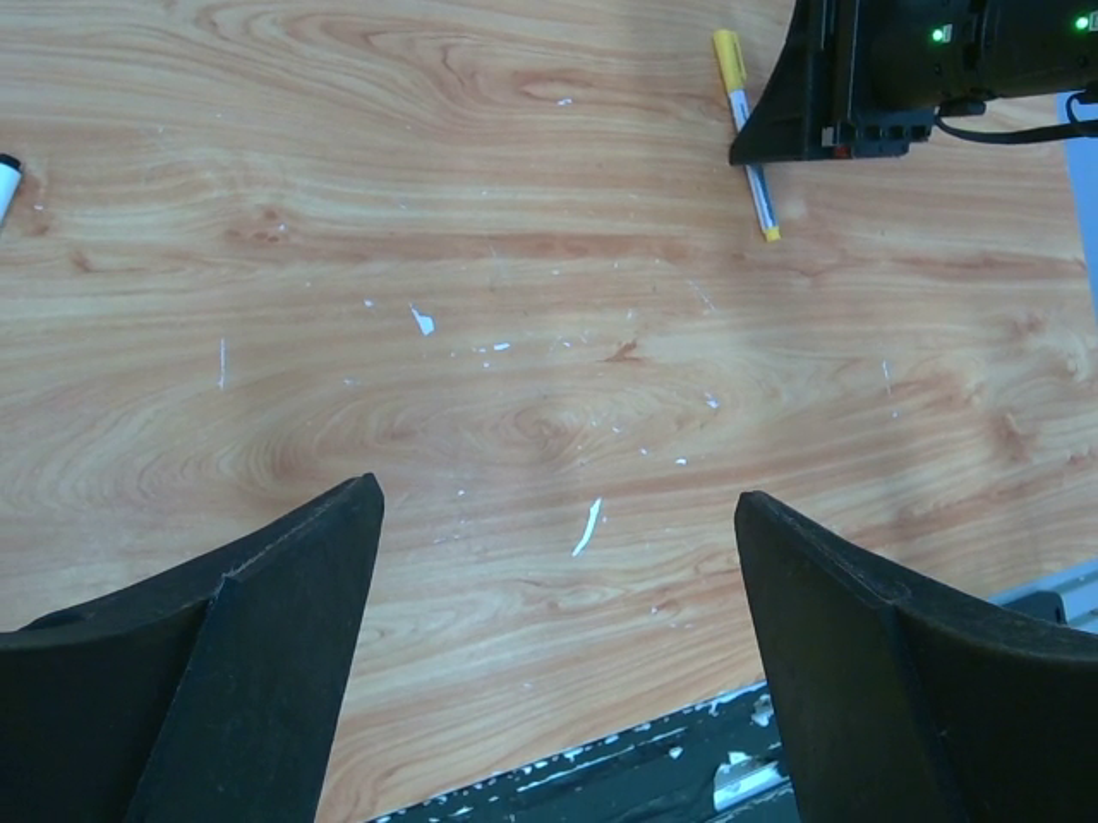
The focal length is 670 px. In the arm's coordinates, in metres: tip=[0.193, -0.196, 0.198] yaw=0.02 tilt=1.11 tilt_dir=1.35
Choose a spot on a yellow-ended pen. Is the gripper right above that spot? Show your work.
Yellow-ended pen: at (726, 42)
Spot straight below the gripper: (385, 518)
Error right in the picture ≈ 0.191 m
Error up in the picture ≈ 0.314 m
Picture right, in the arm's axes = (cos(yaw), sin(yaw)) = (cos(0.02), sin(0.02)) = (1.000, 0.020)
Picture up, in the arm's axes = (-sin(yaw), cos(yaw)) = (-0.020, 1.000)
Move = error right · picture right + error up · picture up = 0.191 · (1.000, 0.020) + 0.314 · (-0.020, 1.000) = (0.185, 0.318) m
Goal = tip + move = (0.193, -0.196) + (0.185, 0.318) = (0.378, 0.122) m
Length of the move = √(0.185² + 0.318²) = 0.368 m
Lined up (within 0.02 m)? 0.368 ≥ 0.02, so no
